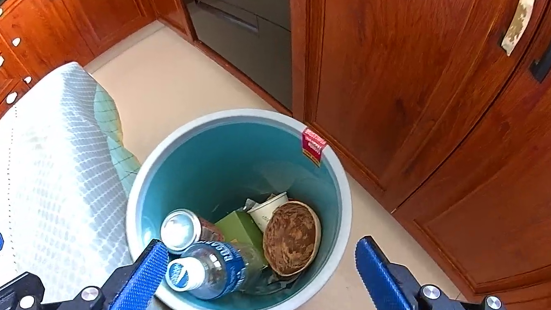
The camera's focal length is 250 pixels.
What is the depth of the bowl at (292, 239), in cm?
34.3
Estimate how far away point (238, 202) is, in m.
0.464
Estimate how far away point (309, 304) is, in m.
0.532
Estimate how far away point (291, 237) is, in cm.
35.9
